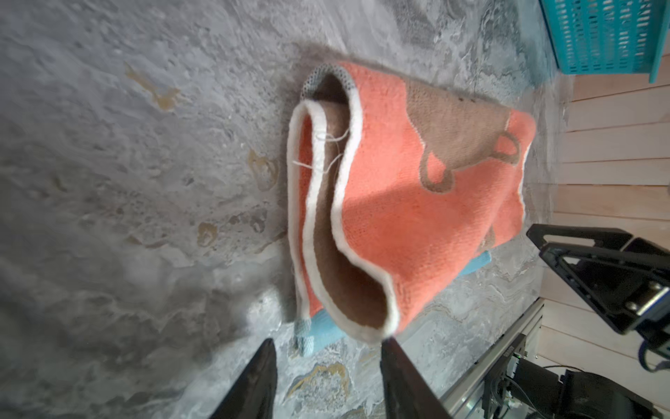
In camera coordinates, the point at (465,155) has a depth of 6.8 in.
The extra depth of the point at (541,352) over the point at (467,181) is 18.3 in.
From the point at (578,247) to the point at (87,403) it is 12.9 in.
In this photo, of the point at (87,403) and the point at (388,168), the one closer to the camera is the point at (87,403).
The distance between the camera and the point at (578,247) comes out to 8.1 in.
